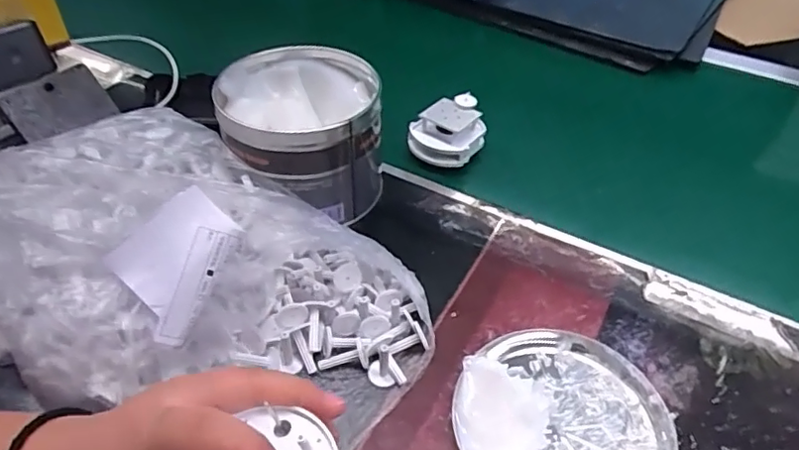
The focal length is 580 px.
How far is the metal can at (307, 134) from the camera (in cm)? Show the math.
Edges: (338, 48), (338, 222)
True size ≈ 14.4 cm
Apparent size = 222 − 48 = 174 px
Distance = focal length × true size / apparent size = 580 × 14.4 / 174 = 48.0 cm
